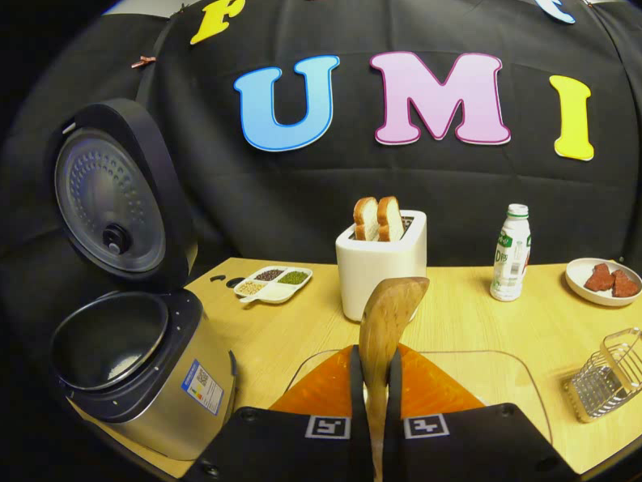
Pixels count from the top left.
The point at (427, 411) lies at roughly 3 inches from the camera.
The 3D distance between the point at (378, 67) and the point at (542, 108) comes to 19 inches.
The point at (378, 67) appears at a camera distance of 21 inches.
The point at (471, 135) has a depth from the camera of 21 inches.
The point at (316, 315) is at a depth of 18 inches.
